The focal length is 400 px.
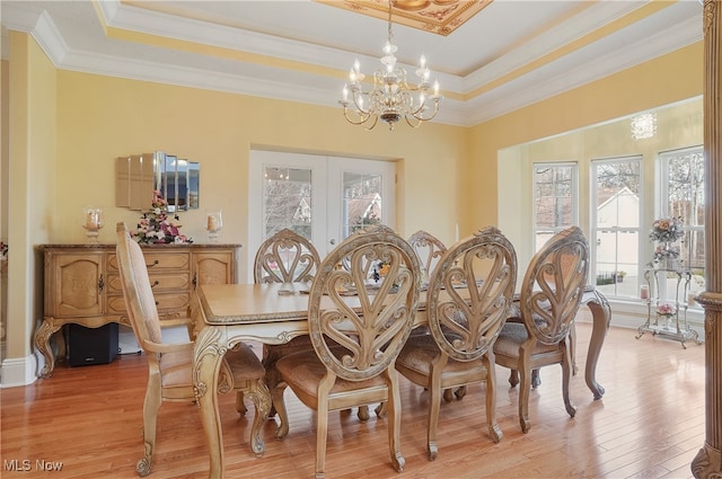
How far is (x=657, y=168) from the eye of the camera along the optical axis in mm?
4961

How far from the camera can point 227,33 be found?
11.7ft

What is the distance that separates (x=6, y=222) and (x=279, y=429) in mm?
2825

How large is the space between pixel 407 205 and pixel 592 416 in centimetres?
311

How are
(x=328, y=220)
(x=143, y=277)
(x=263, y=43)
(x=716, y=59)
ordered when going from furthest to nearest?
(x=328, y=220), (x=263, y=43), (x=143, y=277), (x=716, y=59)

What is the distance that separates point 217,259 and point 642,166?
17.3ft

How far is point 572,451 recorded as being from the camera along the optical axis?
6.59 ft

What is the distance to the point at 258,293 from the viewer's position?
234 cm

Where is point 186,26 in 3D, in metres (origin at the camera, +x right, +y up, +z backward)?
(-1.51, 1.85, -3.44)

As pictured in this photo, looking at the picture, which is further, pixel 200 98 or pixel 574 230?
pixel 200 98

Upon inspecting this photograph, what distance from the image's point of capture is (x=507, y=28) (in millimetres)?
3627

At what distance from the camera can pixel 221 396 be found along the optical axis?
8.94 ft

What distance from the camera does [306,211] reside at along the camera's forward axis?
4.61 metres

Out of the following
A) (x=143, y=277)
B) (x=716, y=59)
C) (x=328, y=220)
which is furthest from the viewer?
(x=328, y=220)

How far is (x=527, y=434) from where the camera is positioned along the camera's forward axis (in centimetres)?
219

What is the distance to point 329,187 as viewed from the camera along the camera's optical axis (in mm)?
4742

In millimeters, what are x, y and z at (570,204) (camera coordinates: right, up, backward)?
(2959, 494, -5590)

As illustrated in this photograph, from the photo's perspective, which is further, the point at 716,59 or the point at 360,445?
the point at 360,445

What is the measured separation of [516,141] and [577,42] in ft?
4.28

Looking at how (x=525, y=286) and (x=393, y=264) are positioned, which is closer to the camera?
(x=393, y=264)

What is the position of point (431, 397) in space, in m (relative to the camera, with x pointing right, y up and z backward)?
(0.35, -0.79, -1.99)

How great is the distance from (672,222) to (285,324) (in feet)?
15.3

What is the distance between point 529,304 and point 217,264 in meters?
2.61
